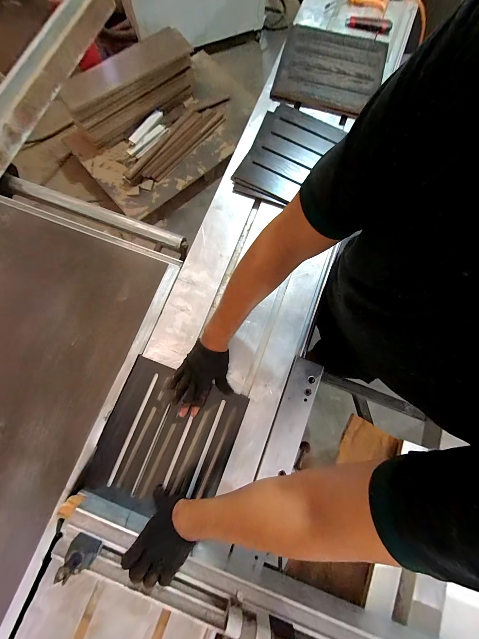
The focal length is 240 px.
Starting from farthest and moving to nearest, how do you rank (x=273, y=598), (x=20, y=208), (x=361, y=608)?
(x=20, y=208), (x=361, y=608), (x=273, y=598)

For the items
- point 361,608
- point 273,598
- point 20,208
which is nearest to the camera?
point 273,598

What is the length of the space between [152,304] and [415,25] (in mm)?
1389

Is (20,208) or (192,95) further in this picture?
(192,95)

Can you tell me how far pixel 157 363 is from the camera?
59.5 cm

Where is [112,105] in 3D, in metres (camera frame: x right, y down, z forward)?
(-0.751, -1.261, 1.421)

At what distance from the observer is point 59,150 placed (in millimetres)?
1695

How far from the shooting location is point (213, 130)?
1.61 meters

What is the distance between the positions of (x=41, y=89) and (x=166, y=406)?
40.92 inches

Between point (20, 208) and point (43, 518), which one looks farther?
point (20, 208)

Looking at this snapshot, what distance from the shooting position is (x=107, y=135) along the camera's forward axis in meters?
1.51

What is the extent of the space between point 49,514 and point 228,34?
293.5cm

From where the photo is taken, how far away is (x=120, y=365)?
618 mm

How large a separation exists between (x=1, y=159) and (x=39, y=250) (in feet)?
1.01

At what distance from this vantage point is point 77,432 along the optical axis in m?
0.56

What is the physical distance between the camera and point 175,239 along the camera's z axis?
2.293ft

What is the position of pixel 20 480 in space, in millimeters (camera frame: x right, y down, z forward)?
(-493, 362, 542)

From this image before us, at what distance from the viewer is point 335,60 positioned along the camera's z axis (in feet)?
2.53

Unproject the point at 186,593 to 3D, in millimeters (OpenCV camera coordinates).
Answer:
(-99, 513, 451)

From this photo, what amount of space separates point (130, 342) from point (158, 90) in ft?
5.72

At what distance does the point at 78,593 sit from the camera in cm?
51.1

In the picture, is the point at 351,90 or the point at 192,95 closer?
the point at 351,90

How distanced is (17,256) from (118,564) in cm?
74.9
